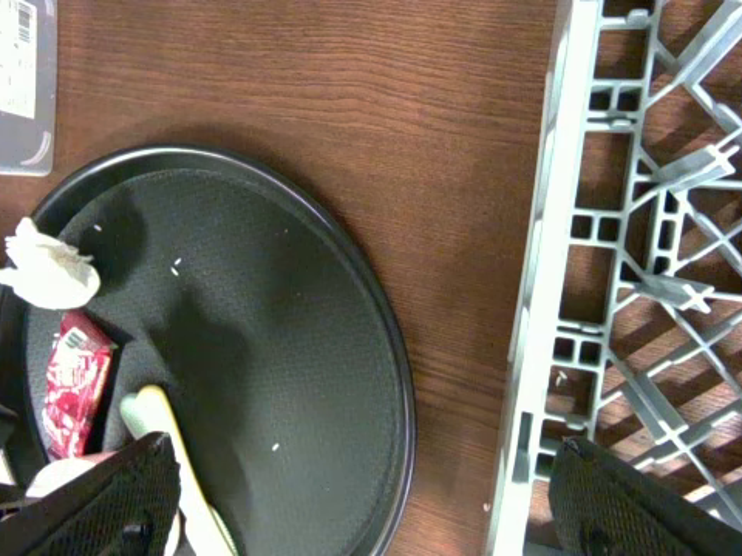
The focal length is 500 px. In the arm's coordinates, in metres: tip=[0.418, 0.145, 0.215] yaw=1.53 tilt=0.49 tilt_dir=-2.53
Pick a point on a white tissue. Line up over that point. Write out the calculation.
White tissue: pixel (54, 280)
Going straight down, the gripper lands at: (478, 320)
Offset right in the image ≈ -0.296 m
Offset up in the image ≈ 0.019 m
Image right, in the arm's axes = (cos(yaw), sin(yaw)) = (cos(1.53), sin(1.53)) = (0.041, 0.999)
Image up, in the arm's axes = (-sin(yaw), cos(yaw)) = (-0.999, 0.041)
Move = offset right × image right + offset up × image up = -0.296 × (0.041, 0.999) + 0.019 × (-0.999, 0.041) = (-0.031, -0.295) m
New position = tip + move = (0.418, 0.145) + (-0.031, -0.295) = (0.387, -0.150) m
Distance to move = √((-0.031)² + (-0.295)²) = 0.297 m
Lined up to begin with (within 0.02 m)? 0.297 ≥ 0.02, so no
